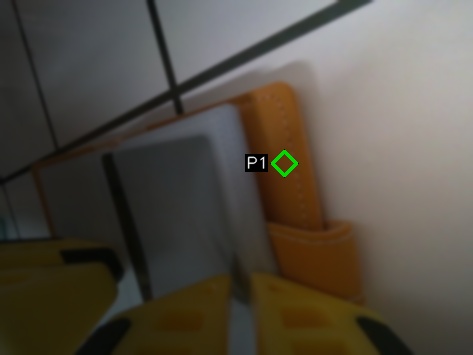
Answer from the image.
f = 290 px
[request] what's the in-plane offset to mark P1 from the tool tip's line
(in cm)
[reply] 1.1 centimeters to the right and 4.1 centimeters up
